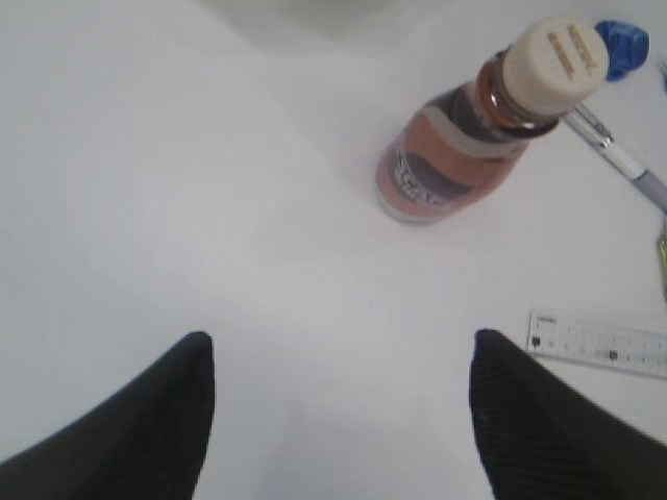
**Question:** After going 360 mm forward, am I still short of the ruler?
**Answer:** no

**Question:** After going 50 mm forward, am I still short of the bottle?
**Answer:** yes

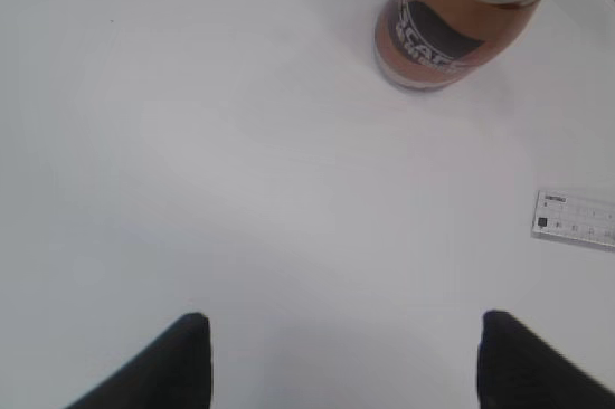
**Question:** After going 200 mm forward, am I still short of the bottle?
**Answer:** no

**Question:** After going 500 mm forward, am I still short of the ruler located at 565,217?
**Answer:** no

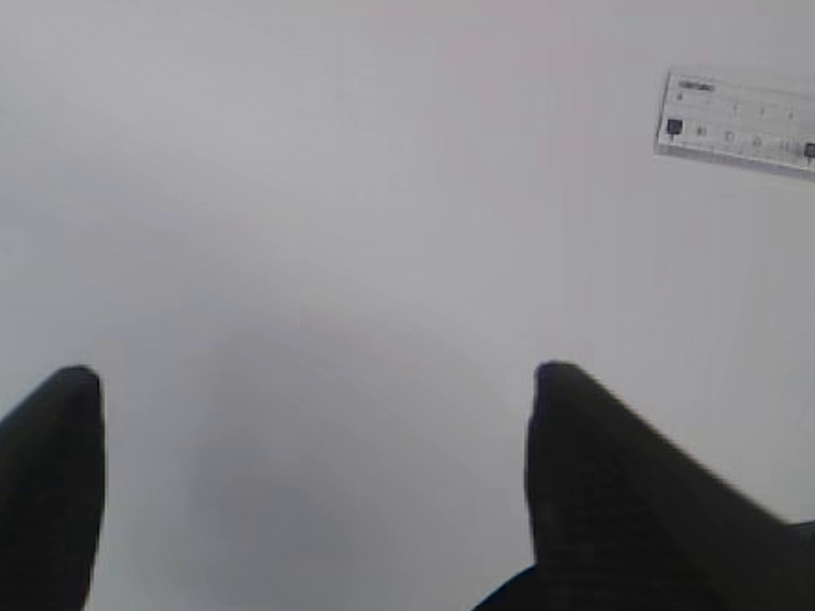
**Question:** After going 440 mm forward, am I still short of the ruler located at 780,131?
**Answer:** no

